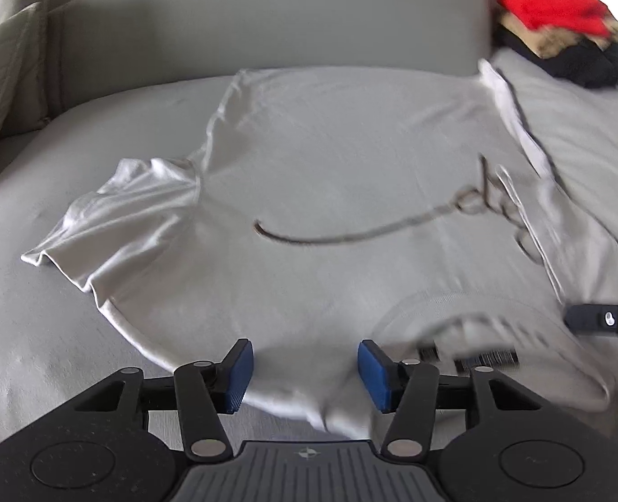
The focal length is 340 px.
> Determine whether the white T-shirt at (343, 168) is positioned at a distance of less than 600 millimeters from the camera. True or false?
true
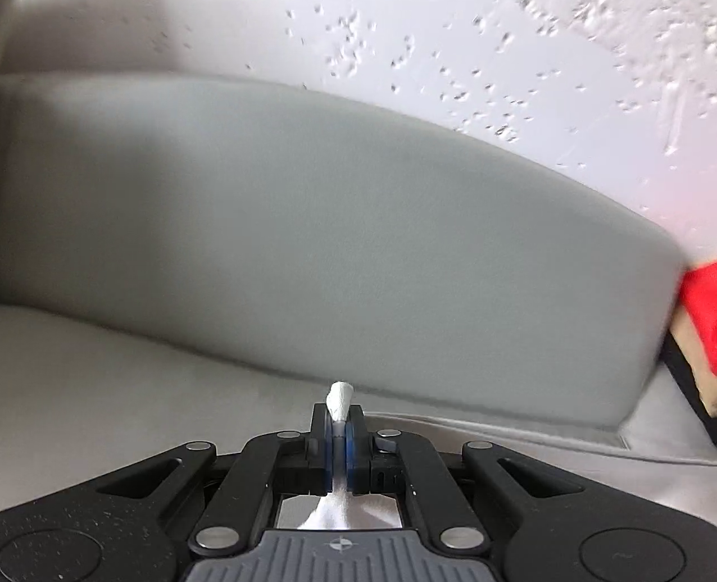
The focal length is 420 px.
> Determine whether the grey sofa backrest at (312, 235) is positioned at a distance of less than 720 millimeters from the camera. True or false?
true
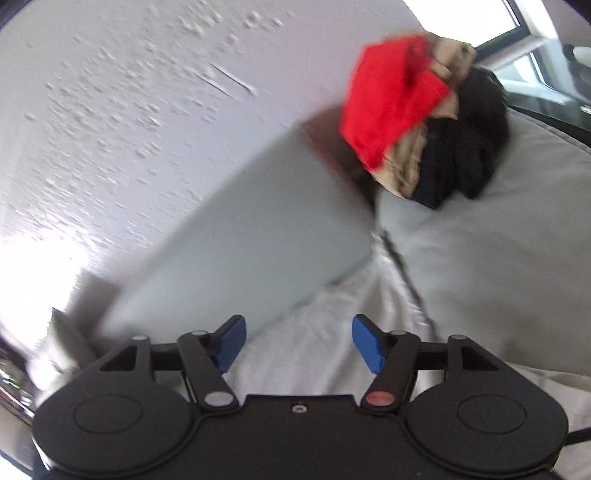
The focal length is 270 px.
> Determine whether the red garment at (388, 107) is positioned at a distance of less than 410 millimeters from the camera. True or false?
true
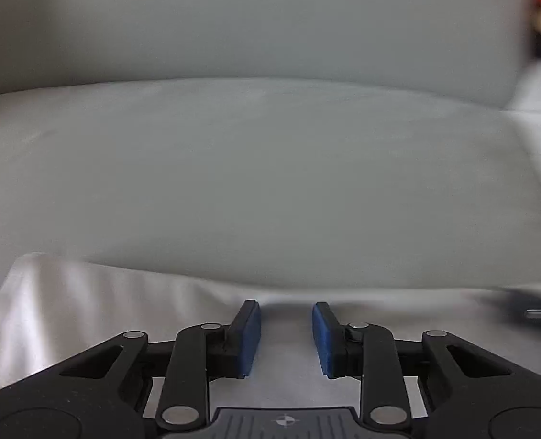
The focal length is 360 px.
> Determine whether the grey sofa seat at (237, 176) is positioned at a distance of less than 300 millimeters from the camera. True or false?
true
